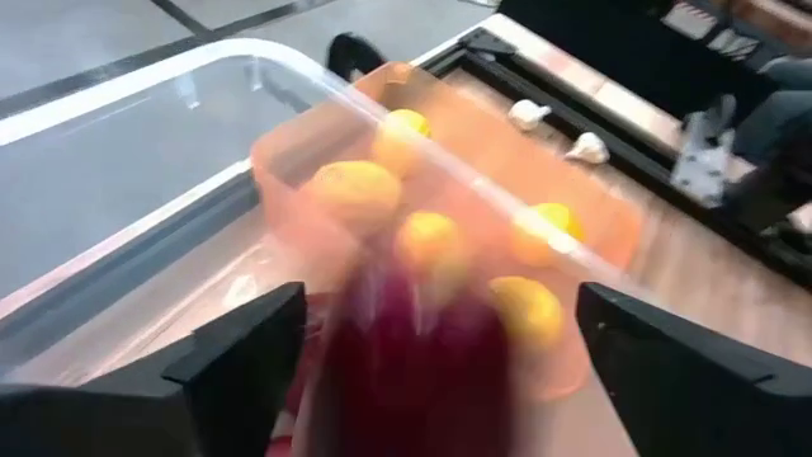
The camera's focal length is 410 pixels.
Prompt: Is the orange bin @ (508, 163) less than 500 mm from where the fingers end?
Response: yes

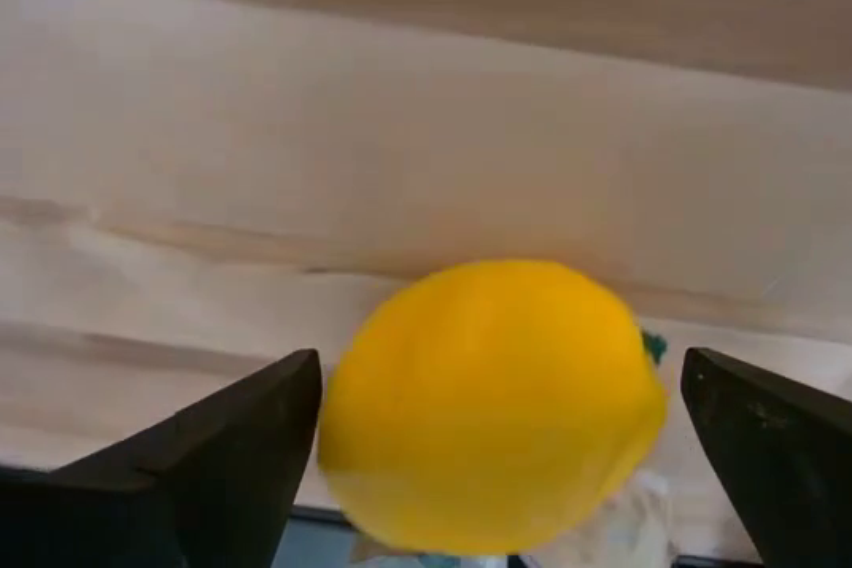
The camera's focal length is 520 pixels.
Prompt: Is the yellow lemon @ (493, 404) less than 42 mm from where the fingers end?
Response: yes

